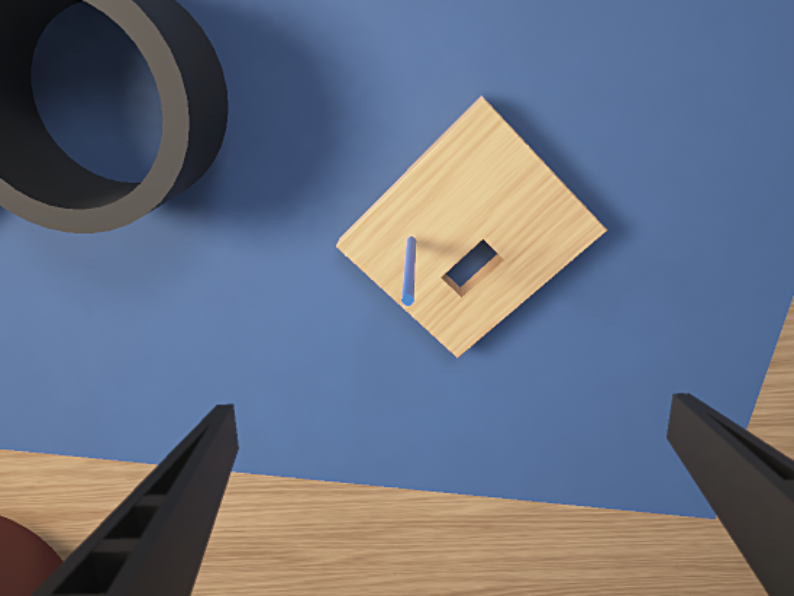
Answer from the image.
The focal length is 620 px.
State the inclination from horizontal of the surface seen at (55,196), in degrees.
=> 90
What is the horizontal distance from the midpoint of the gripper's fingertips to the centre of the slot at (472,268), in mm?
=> 38
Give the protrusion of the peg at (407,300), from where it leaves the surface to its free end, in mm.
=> 67
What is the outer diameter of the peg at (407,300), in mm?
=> 4
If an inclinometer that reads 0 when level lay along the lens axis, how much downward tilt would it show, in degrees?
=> 67
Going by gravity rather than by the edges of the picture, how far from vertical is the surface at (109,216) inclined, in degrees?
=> 90
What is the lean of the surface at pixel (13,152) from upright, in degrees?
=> 0
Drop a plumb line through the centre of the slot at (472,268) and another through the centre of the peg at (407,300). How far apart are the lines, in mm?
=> 30
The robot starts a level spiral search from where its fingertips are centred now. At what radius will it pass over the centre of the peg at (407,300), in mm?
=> 24
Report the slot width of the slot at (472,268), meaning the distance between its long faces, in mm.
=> 14
